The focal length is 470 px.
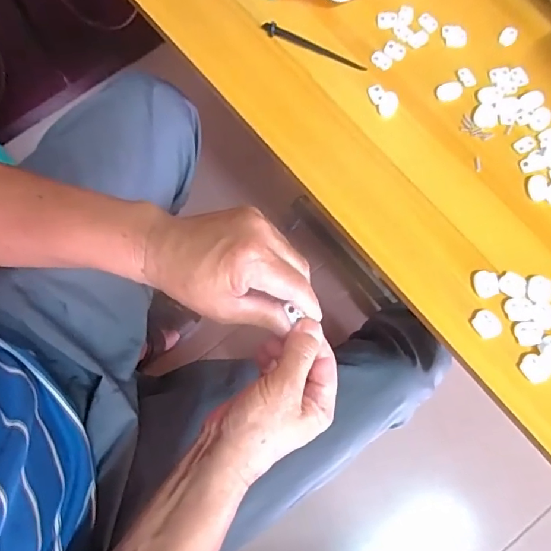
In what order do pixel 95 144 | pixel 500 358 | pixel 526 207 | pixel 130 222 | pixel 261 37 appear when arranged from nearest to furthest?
pixel 130 222 < pixel 500 358 < pixel 526 207 < pixel 261 37 < pixel 95 144

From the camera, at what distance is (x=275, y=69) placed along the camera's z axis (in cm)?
46.0

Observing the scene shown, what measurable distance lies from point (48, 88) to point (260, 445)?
0.872 m

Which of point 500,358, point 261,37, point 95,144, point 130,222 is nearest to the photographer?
point 130,222

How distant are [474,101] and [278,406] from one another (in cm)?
33.4

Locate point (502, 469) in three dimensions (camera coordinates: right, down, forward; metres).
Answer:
(0.392, 0.336, 0.783)

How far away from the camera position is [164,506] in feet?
1.009

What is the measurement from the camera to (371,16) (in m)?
0.468

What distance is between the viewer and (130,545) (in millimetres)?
300

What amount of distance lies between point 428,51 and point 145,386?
1.477 feet

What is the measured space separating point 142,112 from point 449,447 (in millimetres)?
746

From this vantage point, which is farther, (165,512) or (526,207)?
(526,207)

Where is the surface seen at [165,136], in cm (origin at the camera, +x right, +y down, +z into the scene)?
(-12.1, -15.1, 52.7)

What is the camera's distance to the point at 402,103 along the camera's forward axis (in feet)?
1.453

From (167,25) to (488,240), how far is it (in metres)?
0.357

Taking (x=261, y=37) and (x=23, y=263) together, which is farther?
(x=261, y=37)

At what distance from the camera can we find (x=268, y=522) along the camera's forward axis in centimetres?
40.8

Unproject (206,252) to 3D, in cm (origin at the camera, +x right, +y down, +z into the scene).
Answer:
(-4.6, -1.4, 31.5)

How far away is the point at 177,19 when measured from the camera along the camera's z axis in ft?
1.528

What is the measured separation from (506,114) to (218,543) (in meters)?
0.432

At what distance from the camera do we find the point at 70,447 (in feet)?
1.198

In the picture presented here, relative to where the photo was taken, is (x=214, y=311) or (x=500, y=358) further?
(x=500, y=358)

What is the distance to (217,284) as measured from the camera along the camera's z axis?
1.043ft
